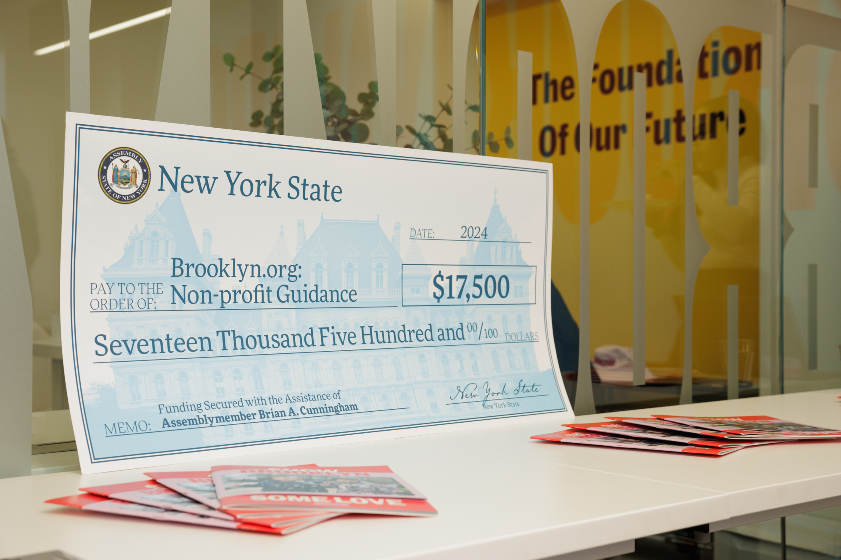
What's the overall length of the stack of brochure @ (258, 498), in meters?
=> I'd say 0.505 m.
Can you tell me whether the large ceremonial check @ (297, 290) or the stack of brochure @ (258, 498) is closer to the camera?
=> That would be the stack of brochure.
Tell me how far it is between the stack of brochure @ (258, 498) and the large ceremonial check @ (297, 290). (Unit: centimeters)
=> I'd say 56.5 cm.
